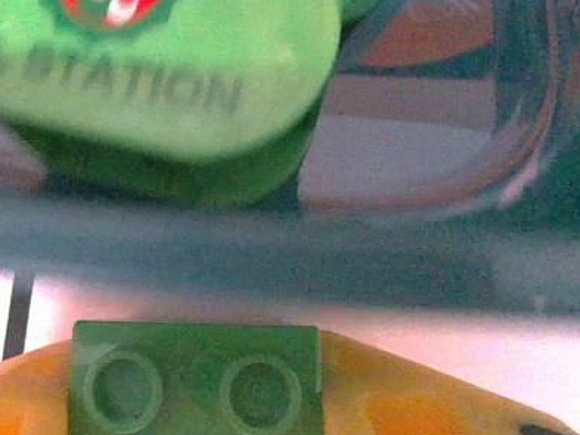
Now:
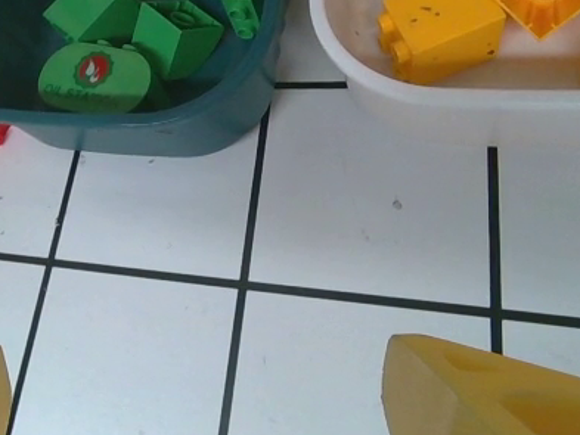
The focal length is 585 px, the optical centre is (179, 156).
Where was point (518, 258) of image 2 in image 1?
out of view
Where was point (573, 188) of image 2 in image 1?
out of view
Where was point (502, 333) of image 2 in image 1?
out of view
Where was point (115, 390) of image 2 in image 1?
out of view
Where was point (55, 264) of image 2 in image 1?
out of view
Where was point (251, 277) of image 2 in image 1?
out of view
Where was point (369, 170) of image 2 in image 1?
out of view
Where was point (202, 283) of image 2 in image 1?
out of view
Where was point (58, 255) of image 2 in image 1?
out of view
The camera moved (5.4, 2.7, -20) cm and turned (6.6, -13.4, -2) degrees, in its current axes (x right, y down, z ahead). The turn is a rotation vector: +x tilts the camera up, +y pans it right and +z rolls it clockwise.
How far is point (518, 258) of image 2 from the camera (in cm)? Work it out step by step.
In image 1: out of view, so can't triangulate
Depth ≈ 22.6 cm
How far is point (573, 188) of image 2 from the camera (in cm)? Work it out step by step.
In image 1: out of view, so can't triangulate
Depth ≈ 22.9 cm
